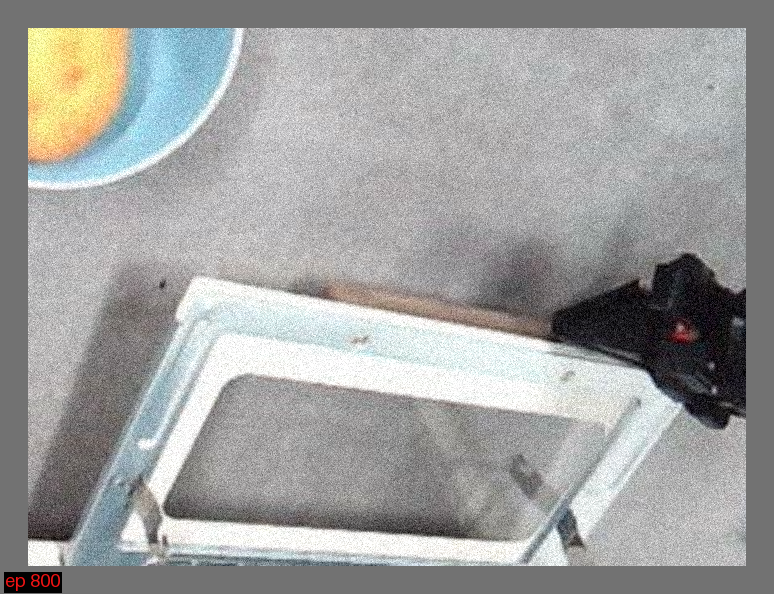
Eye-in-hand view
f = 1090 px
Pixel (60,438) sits 508 millimeters from the camera.
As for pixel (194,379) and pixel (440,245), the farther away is pixel (440,245).
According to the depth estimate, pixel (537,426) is 642 millimeters from the camera.
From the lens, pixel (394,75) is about 479 millimeters away.
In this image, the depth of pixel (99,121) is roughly 375 millimeters.
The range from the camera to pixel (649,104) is 548 millimeters.
